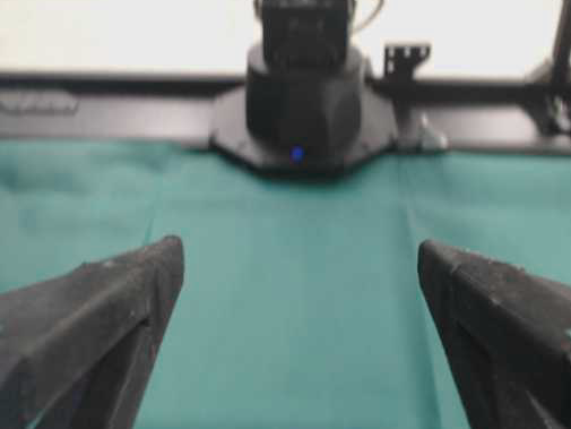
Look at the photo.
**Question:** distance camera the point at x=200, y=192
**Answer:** 0.70 m

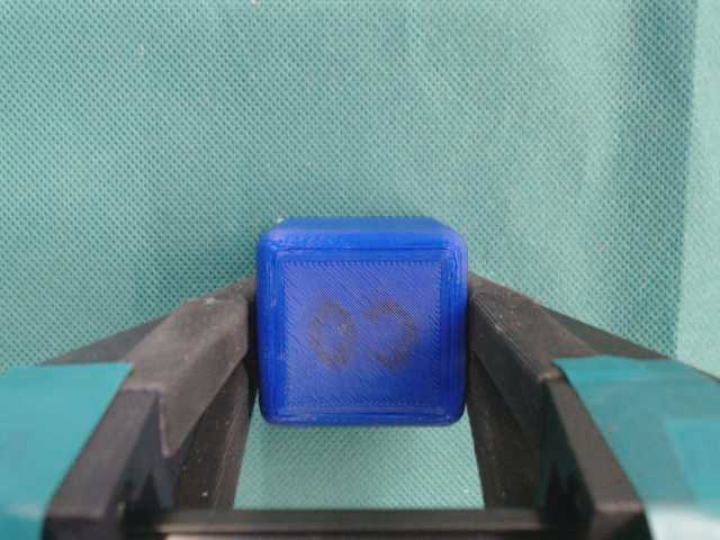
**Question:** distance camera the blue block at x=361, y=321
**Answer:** 0.13 m

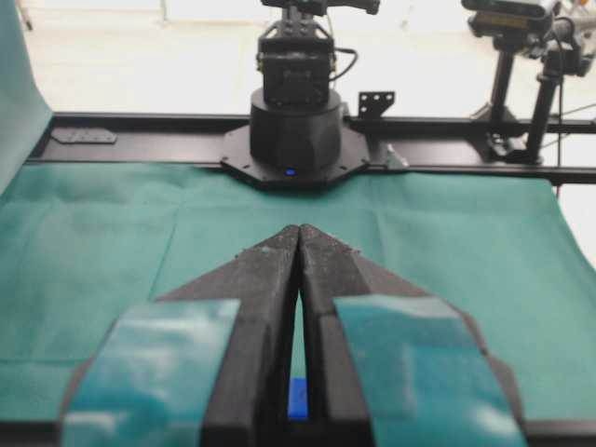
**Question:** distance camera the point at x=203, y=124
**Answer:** 0.92 m

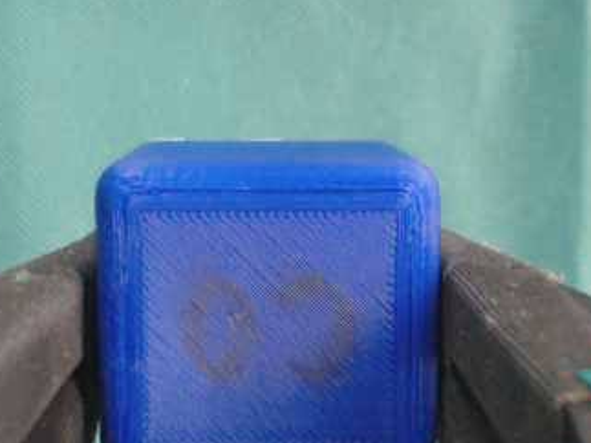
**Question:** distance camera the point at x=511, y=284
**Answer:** 0.14 m

